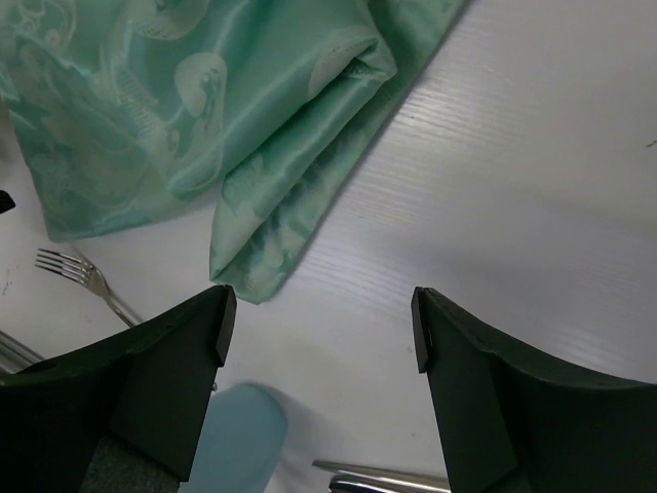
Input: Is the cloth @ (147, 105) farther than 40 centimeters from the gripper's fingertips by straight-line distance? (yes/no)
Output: no
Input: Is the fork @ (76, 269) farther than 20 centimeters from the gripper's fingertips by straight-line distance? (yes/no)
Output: yes
